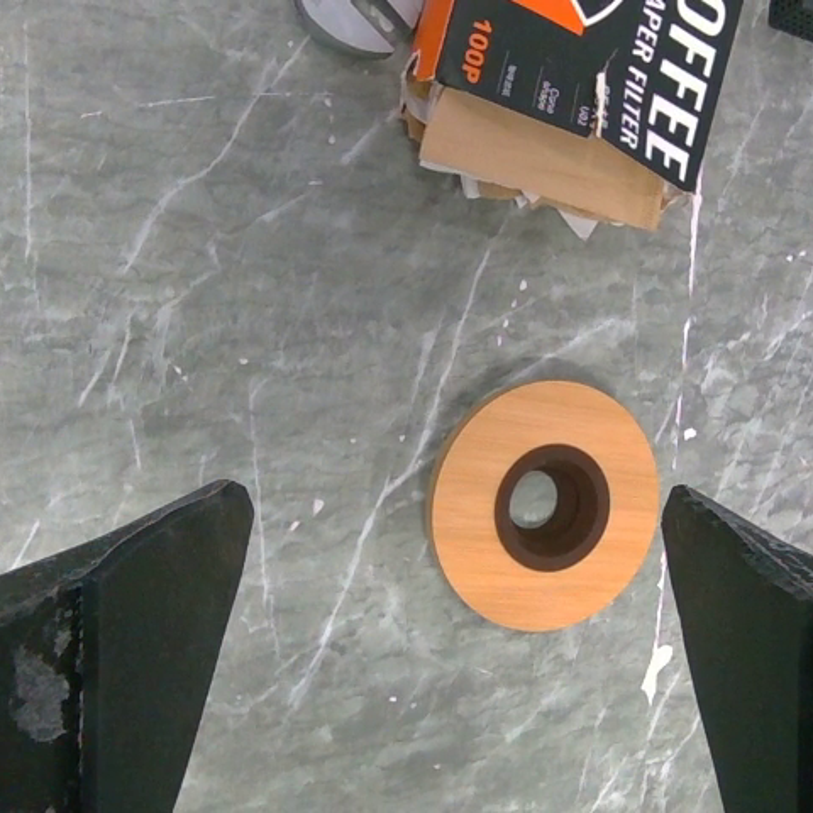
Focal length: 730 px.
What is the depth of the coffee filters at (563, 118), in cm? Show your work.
Physical size: about 14.2 cm
Endpoints: (405, 118), (713, 118)
Apparent size = 713 - 405 = 308 px
Distance from the camera = focal length * physical size / apparent size = 730 * 14.2 / 308 = 33.7 cm
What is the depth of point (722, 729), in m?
0.113
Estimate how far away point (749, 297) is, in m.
0.416
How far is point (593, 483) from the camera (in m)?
0.353
